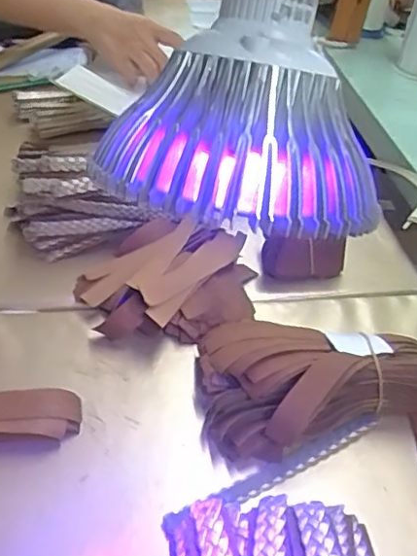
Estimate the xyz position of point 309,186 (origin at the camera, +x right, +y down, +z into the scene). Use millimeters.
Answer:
(26, -24, 156)

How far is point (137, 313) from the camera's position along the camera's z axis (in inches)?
17.56

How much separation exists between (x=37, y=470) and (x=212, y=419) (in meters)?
0.117

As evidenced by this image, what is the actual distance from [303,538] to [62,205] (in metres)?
0.363

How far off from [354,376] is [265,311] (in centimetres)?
12.3

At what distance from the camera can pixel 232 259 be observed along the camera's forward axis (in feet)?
1.638

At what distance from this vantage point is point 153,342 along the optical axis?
0.460 metres

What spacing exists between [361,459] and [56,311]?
0.855 ft

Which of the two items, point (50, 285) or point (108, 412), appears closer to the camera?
point (108, 412)

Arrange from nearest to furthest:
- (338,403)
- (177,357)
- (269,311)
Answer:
(338,403), (177,357), (269,311)

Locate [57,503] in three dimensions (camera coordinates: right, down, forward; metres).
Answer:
(-0.092, 0.138, 0.360)

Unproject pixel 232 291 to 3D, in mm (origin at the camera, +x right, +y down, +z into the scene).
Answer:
(20, 11, 493)

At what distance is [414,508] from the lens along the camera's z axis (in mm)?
379

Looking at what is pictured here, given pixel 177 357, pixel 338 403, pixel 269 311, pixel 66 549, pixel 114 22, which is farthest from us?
pixel 114 22

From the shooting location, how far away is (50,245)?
1.728ft

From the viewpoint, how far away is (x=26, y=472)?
373 millimetres

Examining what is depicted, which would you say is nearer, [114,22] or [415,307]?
[415,307]

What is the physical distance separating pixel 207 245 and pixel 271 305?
7.5 cm

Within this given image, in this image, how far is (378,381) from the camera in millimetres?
405

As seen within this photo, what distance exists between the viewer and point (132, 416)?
1.343 ft

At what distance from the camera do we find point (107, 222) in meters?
0.535

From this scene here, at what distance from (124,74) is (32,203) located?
13.12 inches

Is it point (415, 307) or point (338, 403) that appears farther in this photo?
point (415, 307)
